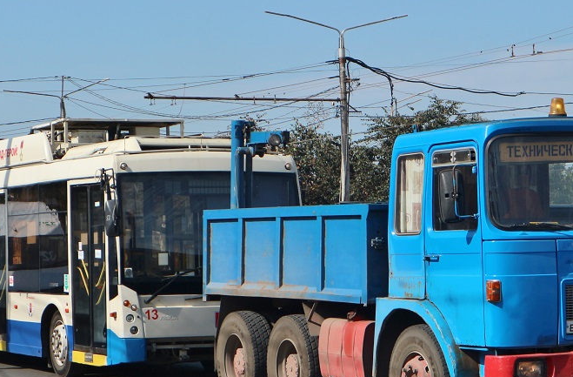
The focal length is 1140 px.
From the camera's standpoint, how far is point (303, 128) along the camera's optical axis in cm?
4189

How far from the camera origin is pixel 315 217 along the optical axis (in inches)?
420

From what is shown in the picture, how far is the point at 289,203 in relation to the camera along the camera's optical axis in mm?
15001

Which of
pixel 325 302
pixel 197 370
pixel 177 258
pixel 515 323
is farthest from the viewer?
pixel 197 370

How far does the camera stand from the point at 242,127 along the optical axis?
13976 millimetres

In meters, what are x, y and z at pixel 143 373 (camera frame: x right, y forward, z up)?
(-2.03, 16.31, -2.61)

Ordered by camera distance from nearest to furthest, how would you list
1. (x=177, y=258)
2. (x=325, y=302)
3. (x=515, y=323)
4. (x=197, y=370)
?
(x=515, y=323) < (x=325, y=302) < (x=177, y=258) < (x=197, y=370)

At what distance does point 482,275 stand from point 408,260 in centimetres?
98

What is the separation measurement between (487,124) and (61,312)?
825 centimetres

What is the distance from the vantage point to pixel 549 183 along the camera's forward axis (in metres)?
8.84

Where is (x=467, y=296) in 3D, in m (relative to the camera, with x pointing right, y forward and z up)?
(1.41, 8.81, -0.84)

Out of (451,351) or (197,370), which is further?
(197,370)

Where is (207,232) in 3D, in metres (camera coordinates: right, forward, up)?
(-0.89, 12.89, -0.49)

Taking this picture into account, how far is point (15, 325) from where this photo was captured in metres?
16.8

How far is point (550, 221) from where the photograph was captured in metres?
8.75

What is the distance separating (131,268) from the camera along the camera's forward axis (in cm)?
1392

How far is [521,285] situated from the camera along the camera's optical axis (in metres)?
8.54

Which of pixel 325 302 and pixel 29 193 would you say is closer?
pixel 325 302

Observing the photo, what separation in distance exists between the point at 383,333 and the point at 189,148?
19.4 ft

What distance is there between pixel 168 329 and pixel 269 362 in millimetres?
2536

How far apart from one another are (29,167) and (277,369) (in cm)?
663

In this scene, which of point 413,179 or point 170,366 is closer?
point 413,179

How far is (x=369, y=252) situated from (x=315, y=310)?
1.29 meters
